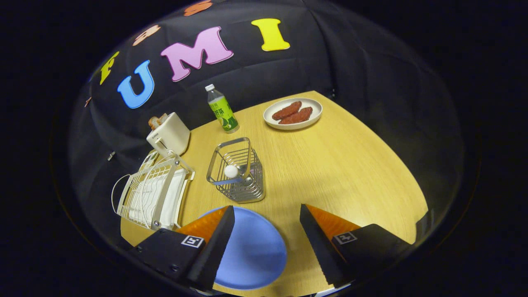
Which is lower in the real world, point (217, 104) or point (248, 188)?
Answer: Point (248, 188).
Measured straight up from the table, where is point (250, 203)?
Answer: ~0.000 m.
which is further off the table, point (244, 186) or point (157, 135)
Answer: Point (157, 135).
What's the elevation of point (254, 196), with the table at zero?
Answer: ~0.017 m.
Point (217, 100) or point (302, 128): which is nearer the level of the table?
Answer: Point (302, 128).
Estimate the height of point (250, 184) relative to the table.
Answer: ~0.046 m.
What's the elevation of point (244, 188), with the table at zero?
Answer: ~0.041 m.
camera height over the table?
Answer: ~0.240 m.
